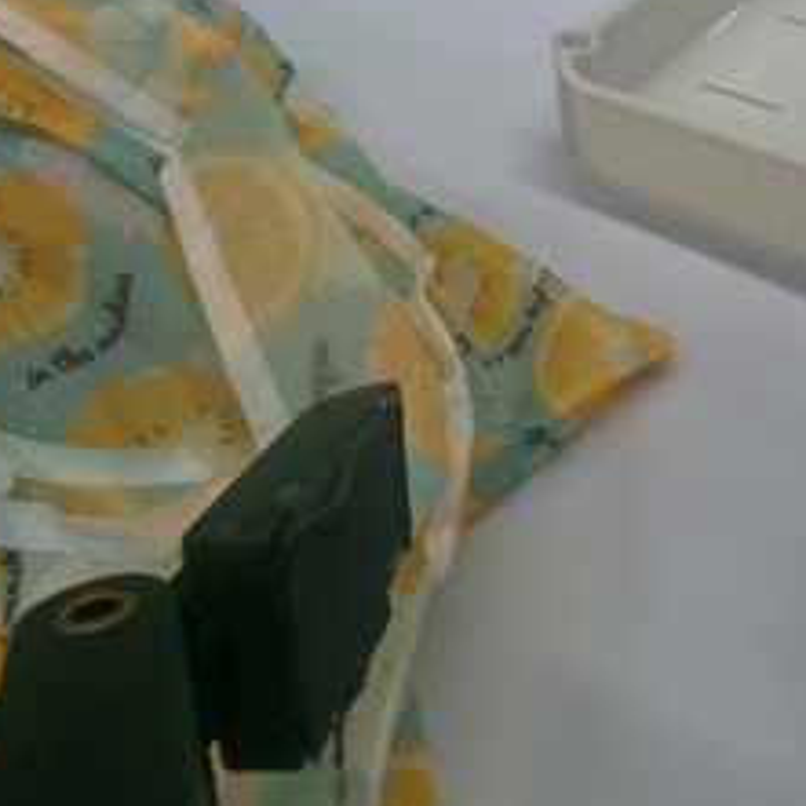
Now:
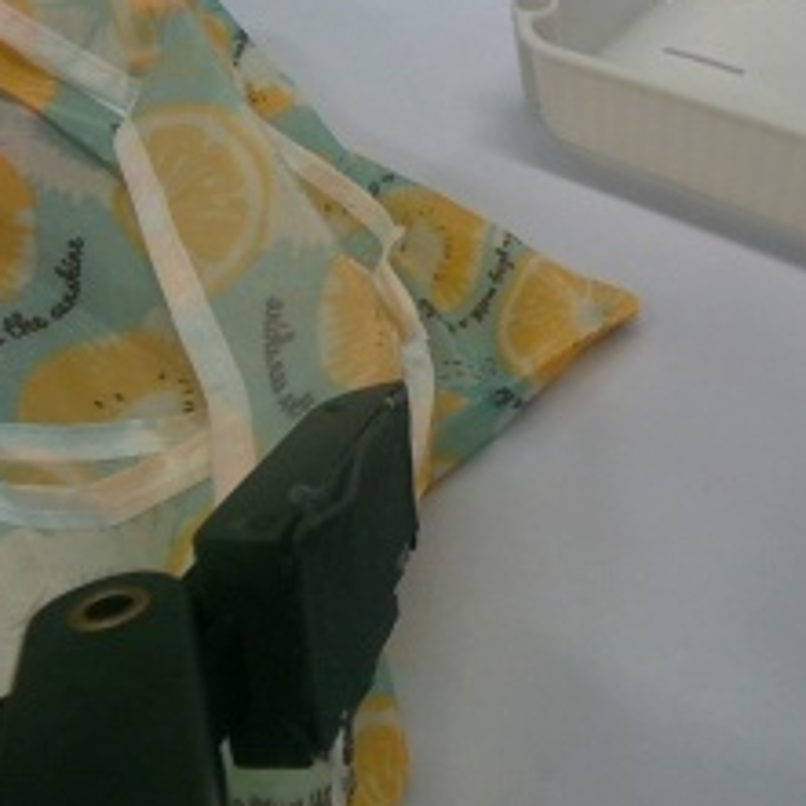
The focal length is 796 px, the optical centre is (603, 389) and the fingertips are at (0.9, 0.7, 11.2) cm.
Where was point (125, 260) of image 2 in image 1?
[172, 294]
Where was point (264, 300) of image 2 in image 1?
[312, 342]
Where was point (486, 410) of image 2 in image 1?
[521, 448]
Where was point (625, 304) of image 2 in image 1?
[660, 344]
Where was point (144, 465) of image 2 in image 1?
[190, 497]
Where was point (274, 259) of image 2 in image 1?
[322, 301]
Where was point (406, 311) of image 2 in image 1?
[444, 346]
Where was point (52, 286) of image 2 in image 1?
[100, 319]
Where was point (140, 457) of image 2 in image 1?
[187, 486]
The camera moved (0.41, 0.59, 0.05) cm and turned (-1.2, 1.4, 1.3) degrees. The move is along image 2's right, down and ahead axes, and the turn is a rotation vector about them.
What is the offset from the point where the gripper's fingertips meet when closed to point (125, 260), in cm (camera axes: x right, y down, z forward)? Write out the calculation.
In image 1: (172, 294)
Lens distortion: small
Without the rotation = (172, 294) rotated by (1.2, -1.4, -1.3) degrees = (143, 286)
Disparity in y = 286 - 260 = 26 px
Pixels from centre = 286 - 389 = -103 px
Depth = (focal length * move down - pixels from centre * move ahead) / disparity = (796 * 0.59 - (-103) * 0.05) / 26 = (469.64 - (-5.15)) / 26 = 474.79 / 26 = 18.3 cm
Right of the camera = (x - centre x) * depth / focal length = (125 - 603) * 18.3 / 796 = -11.0 cm
Down from the camera = (y - centre y) * depth / focal length = (260 - 389) * 18.3 / 796 = -3.0 cm
From the fingertips = (right, down, depth) - fingertips = (-11.0, -3.0, 18.3) - (0.9, 0.7, 11.2) = (-11.9, -3.7, 7.1) cm
Between the fingers? no
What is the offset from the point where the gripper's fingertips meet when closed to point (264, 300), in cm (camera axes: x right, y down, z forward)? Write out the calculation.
In image 1: (312, 342)
Lens distortion: small
Without the rotation = (312, 342) rotated by (1.2, -1.4, -1.3) degrees = (288, 332)
Disparity in y = 332 - 300 = 32 px
Pixels from centre = 332 - 389 = -57 px
Depth = (focal length * move down - pixels from centre * move ahead) / disparity = (796 * 0.59 - (-57) * 0.05) / 32 = (469.64 - (-2.85)) / 32 = 472.49 / 32 = 14.8 cm
Right of the camera = (x - centre x) * depth / focal length = (264 - 603) * 14.8 / 796 = -6.3 cm
Down from the camera = (y - centre y) * depth / focal length = (300 - 389) * 14.8 / 796 = -1.7 cm
From the fingertips = (right, down, depth) - fingertips = (-6.3, -1.7, 14.8) - (0.9, 0.7, 11.2) = (-7.2, -2.4, 3.6) cm
Between the fingers? no
